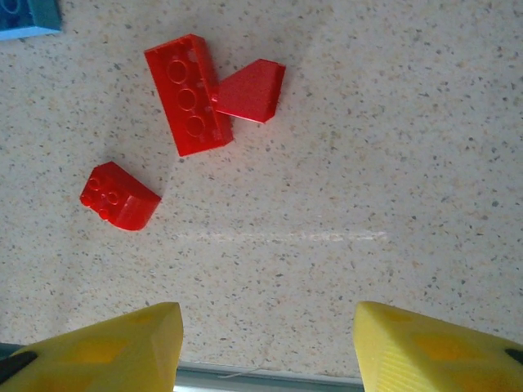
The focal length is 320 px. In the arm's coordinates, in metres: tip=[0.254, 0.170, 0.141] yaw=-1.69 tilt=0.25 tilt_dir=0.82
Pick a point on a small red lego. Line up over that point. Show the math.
Small red lego: at (113, 193)
Spot straight below the gripper: (305, 190)
Offset right in the picture: about -0.130 m
Offset up in the picture: about 0.000 m
Picture right, in the arm's axes = (cos(yaw), sin(yaw)) = (cos(-1.69), sin(-1.69)) = (-0.119, -0.993)
Picture up, in the arm's axes = (-sin(yaw), cos(yaw)) = (0.993, -0.119)
Move = offset right * picture right + offset up * picture up = -0.130 * (-0.119, -0.993) + 0.000 * (0.993, -0.119) = (0.015, 0.129) m
Target = tip + move = (0.254, 0.170) + (0.015, 0.129) = (0.269, 0.299) m
Distance to move = sqrt(0.015^2 + 0.129^2) = 0.130 m
Lined up to begin with (within 0.02 m)? 0.130 >= 0.02, so no
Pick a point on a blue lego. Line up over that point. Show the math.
Blue lego: at (24, 18)
Spot straight below the gripper: (305, 190)
Offset right in the picture: about -0.168 m
Offset up in the picture: about 0.109 m
Picture right, in the arm's axes = (cos(yaw), sin(yaw)) = (cos(-1.69), sin(-1.69)) = (-0.119, -0.993)
Picture up, in the arm's axes = (-sin(yaw), cos(yaw)) = (0.993, -0.119)
Move = offset right * picture right + offset up * picture up = -0.168 * (-0.119, -0.993) + 0.109 * (0.993, -0.119) = (0.128, 0.154) m
Target = tip + move = (0.254, 0.170) + (0.128, 0.154) = (0.382, 0.324) m
Distance to move = sqrt(0.128^2 + 0.154^2) = 0.200 m
Lined up to begin with (within 0.02 m)? 0.200 >= 0.02, so no
